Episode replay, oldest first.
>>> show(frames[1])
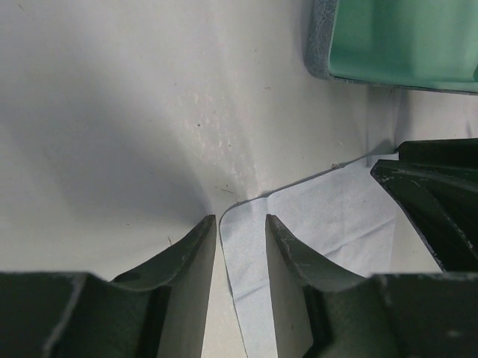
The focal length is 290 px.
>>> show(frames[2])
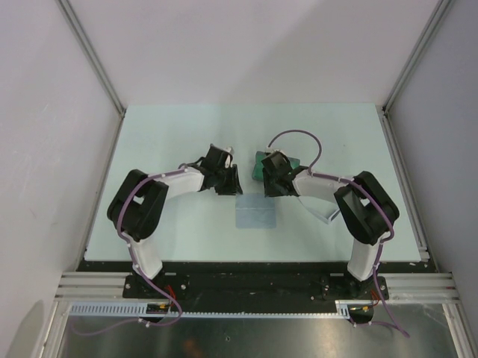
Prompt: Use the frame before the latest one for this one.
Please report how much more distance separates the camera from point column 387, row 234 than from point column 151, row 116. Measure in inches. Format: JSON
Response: {"value_in": 4}

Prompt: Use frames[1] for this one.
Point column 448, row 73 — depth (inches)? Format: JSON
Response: {"value_in": 8}

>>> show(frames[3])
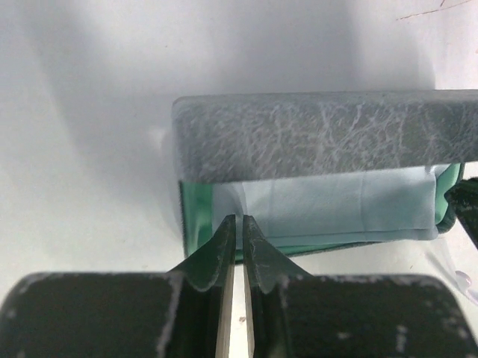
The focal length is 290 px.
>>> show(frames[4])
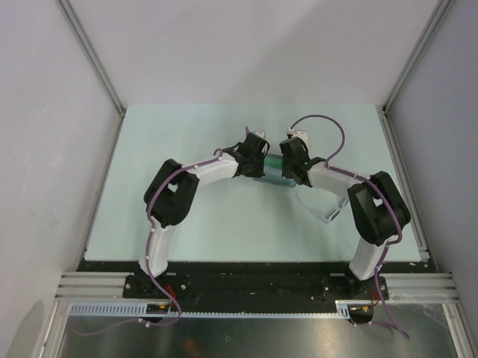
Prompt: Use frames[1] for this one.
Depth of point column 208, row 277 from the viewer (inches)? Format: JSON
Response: {"value_in": 5}

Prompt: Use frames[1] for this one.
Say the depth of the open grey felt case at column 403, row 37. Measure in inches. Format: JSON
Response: {"value_in": 6}

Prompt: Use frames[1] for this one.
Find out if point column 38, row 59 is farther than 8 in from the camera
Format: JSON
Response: {"value": false}

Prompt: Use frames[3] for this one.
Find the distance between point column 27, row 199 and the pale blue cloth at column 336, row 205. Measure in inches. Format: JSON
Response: {"value_in": 6}

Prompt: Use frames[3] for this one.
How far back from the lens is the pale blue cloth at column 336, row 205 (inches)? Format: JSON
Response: {"value_in": 7}

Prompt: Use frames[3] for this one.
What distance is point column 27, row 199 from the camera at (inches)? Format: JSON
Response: {"value_in": 5}

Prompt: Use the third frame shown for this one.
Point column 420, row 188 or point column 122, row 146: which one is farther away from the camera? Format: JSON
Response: {"value": "point column 420, row 188"}

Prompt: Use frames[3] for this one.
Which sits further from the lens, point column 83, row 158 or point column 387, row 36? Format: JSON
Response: {"value": "point column 387, row 36"}

